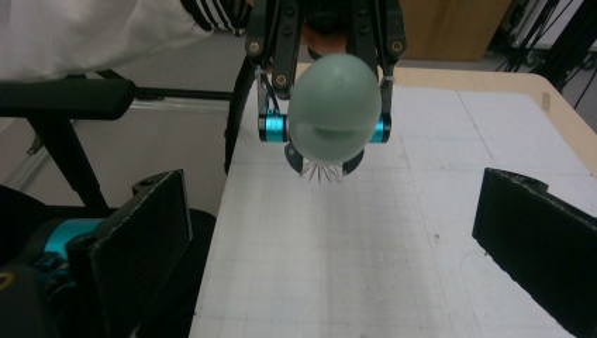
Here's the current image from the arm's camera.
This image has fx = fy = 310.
i need the depth for pixel 430,97
About 0.536 m.

i need the depth for pixel 531,93
About 0.584 m.

i need the depth for pixel 290,245
About 0.343 m.

i need the depth for pixel 20,65
About 0.303 m.

